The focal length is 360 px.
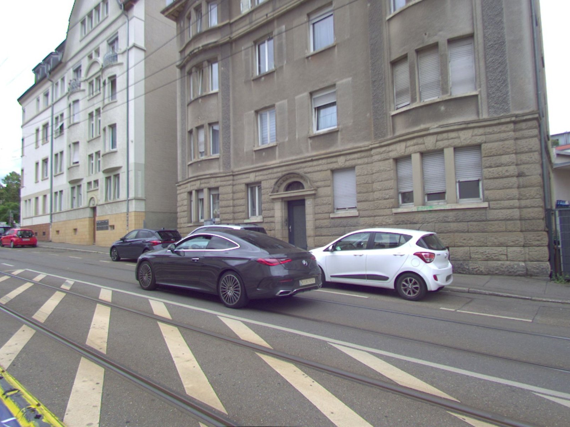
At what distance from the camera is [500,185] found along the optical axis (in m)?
10.2

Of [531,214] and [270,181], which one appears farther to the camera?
[270,181]

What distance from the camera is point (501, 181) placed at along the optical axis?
10207 millimetres

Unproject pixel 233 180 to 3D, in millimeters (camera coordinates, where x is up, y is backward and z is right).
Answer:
(1550, -16875, -2477)

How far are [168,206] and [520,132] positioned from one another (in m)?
19.9

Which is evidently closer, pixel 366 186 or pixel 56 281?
pixel 56 281

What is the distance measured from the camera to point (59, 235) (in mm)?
28878

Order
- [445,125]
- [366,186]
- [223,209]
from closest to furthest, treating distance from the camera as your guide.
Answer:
1. [445,125]
2. [366,186]
3. [223,209]

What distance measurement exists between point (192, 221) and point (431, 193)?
12022 mm

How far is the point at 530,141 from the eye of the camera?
9.97 m

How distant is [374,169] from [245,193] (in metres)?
6.38

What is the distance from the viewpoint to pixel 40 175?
32.5m

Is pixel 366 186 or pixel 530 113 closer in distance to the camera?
pixel 530 113

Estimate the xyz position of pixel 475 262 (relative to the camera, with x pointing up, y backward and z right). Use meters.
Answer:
(-1.32, -10.32, 5.30)

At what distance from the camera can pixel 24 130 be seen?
3583cm

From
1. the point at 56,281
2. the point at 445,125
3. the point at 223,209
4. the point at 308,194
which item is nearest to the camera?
the point at 56,281

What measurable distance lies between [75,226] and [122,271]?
58.8ft

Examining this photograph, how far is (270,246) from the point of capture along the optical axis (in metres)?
6.29

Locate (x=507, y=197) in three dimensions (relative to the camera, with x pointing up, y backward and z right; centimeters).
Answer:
(43, -1013, 605)

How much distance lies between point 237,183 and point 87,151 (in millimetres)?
16222

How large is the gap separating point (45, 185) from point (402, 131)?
107 feet

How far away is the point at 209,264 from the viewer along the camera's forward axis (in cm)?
656

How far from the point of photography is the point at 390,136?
12.1 m
